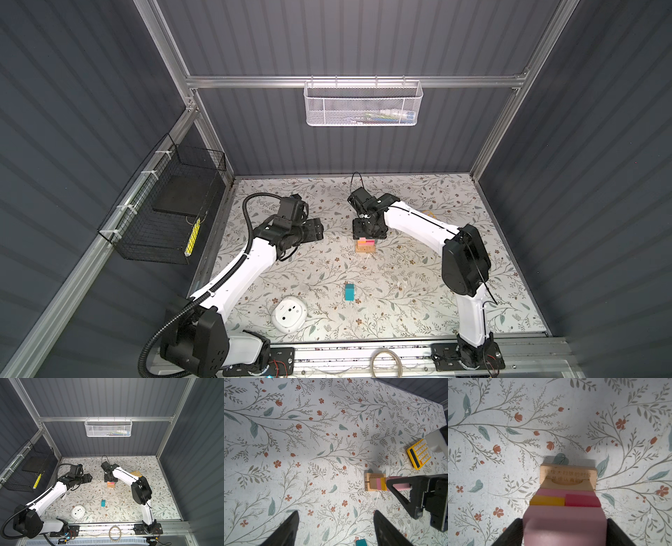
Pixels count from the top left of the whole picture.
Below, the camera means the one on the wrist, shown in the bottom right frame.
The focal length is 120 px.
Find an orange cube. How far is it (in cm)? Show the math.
Position in the image: (547, 500)
Edges: (531, 500), (564, 501)
Apparent size = √((564 − 531)² + (501 − 500)²) = 33 px
Real size ≈ 2.9 cm
Distance from the camera = focal length × real size ÷ apparent size = 120 × 2.9 ÷ 33 = 10.5 cm
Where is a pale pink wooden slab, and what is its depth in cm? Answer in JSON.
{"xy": [564, 530], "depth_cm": 8.3}
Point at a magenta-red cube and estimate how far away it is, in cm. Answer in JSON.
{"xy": [582, 500], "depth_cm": 10.3}
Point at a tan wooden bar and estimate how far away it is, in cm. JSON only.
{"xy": [567, 472], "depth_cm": 15.7}
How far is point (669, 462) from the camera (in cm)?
16.0
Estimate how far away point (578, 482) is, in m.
0.157
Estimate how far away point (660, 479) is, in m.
0.165
